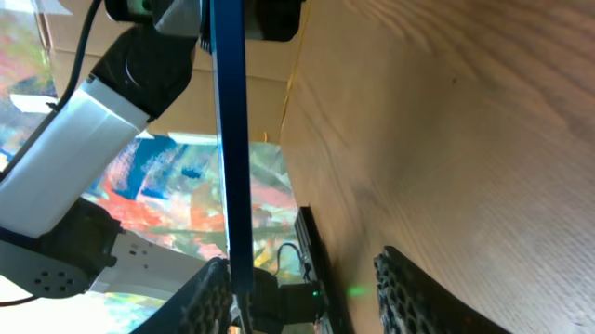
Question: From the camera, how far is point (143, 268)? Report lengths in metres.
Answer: 0.371 m.

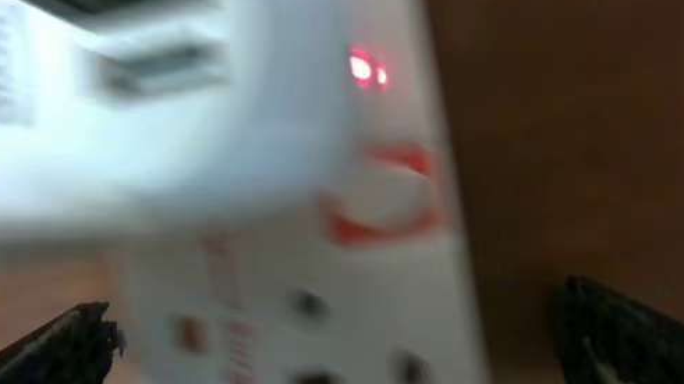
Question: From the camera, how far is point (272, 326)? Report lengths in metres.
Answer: 0.082 m.

